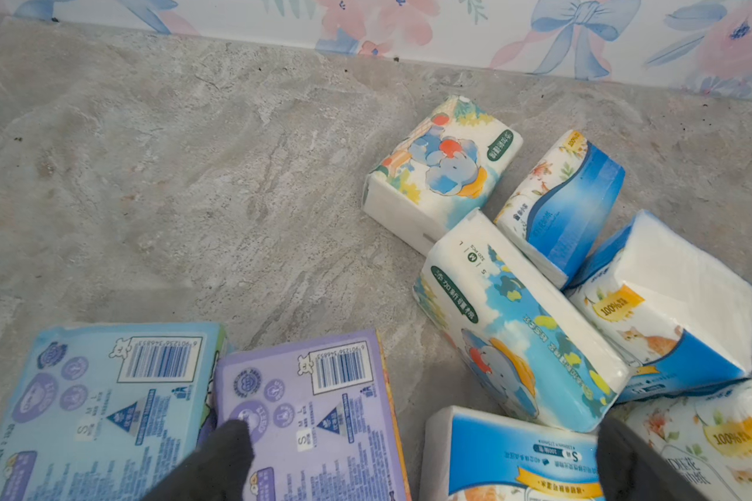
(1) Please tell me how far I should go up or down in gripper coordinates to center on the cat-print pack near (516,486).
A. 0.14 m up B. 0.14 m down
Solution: B.
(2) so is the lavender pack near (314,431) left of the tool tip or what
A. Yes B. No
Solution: A.
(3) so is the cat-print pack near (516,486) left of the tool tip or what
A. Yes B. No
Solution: B.
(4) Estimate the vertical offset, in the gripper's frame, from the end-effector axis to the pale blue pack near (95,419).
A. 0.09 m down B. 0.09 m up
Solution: A.
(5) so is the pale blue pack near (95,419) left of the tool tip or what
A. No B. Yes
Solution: B.
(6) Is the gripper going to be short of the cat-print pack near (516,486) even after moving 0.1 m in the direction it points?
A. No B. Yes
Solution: A.
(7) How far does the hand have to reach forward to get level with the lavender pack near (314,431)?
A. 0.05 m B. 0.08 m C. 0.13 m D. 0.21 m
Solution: B.
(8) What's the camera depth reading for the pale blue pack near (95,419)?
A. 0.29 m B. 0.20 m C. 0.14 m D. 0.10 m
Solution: B.
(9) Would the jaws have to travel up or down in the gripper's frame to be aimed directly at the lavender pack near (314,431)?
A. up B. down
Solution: B.
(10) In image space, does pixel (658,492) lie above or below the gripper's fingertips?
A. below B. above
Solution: A.
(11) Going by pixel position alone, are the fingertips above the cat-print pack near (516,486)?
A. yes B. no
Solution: A.
